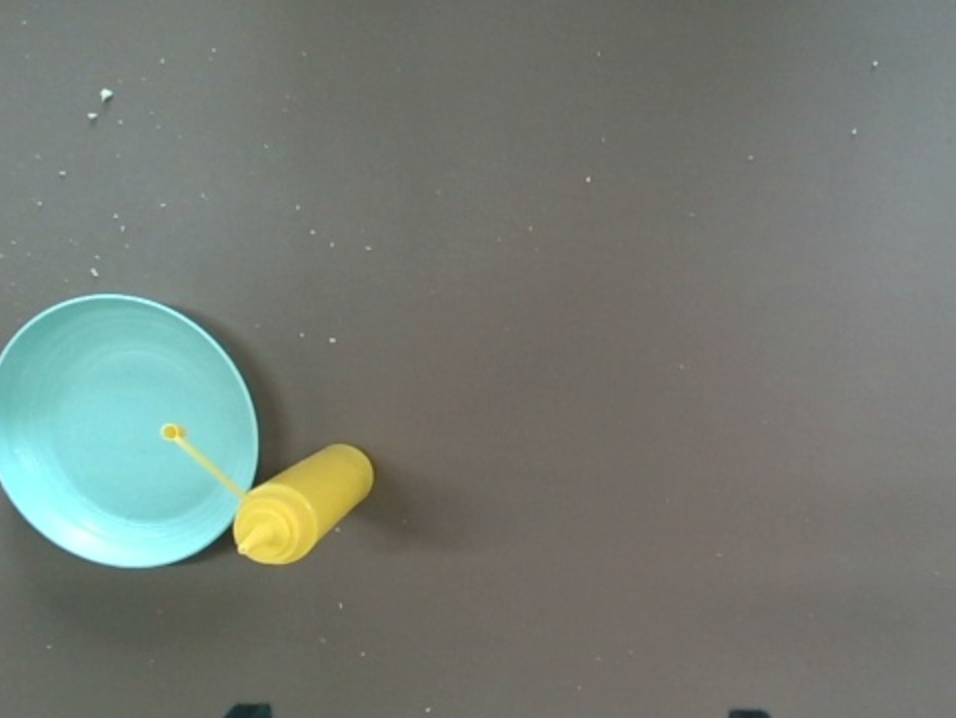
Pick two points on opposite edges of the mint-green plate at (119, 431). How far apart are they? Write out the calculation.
Real size ≈ 19.6 cm
Edges: (62, 548), (179, 314)
Size in pixels = sqrt((179 - 62)^2 + (548 - 314)^2) = 262 px
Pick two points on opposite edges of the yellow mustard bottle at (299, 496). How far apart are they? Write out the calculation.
Real size ≈ 4.8 cm
Edges: (284, 470), (323, 537)
Size in pixels = sqrt((323 - 284)^2 + (537 - 470)^2) = 78 px
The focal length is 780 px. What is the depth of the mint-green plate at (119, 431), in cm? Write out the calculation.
Depth = focal length * real size / size in pixels = 780 * 19.6 / 262 = 58.4 cm
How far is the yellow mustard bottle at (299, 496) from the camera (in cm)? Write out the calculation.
Depth = focal length * real size / size in pixels = 780 * 4.8 / 78 = 48.0 cm
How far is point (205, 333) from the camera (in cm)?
53.6
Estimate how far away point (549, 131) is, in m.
0.534
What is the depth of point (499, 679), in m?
0.602
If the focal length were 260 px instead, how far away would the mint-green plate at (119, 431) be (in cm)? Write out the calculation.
Depth = focal length * real size / size in pixels = 260 * 19.6 / 262 = 19.5 cm
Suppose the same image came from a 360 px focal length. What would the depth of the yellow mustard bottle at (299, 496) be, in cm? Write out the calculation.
Depth = focal length * real size / size in pixels = 360 * 4.8 / 78 = 22.2 cm
